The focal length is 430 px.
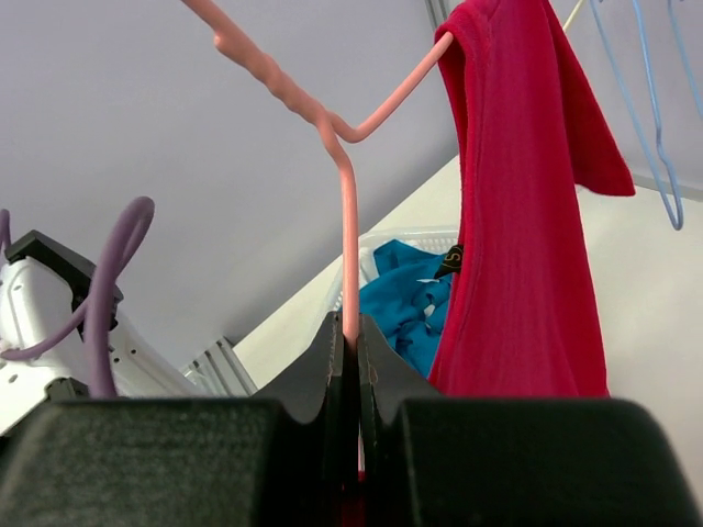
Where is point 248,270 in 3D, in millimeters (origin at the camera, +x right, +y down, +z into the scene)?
(-210, 5, 846)

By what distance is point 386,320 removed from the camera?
2.009 ft

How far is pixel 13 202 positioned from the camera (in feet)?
1.922

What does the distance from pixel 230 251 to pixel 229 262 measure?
22mm

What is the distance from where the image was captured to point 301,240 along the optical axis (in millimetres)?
887

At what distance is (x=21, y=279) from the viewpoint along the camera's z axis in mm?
350

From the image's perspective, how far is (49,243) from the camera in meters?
0.394

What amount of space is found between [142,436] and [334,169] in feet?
2.803

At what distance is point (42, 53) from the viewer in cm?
53.7

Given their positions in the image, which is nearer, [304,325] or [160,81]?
[160,81]

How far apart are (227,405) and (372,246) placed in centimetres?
69.9

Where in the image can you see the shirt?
(527, 220)

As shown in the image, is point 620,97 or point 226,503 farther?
point 620,97

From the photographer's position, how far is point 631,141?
0.717 m

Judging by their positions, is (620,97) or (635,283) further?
(620,97)

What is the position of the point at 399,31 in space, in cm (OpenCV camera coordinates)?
(8.2, -44.9, 80.8)

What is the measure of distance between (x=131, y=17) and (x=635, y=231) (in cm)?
79.7

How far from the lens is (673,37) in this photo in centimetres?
56.7
